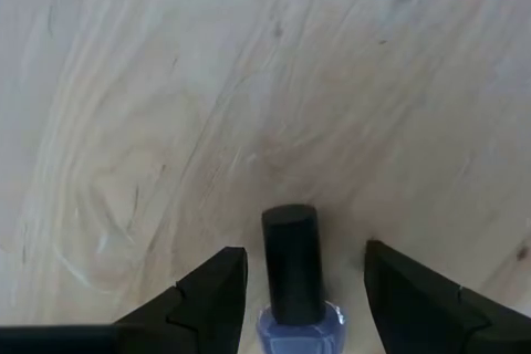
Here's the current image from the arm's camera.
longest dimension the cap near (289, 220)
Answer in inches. About 1.4 in.
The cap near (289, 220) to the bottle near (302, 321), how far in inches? About 1.3 in.
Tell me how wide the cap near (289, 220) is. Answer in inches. About 0.6 in.
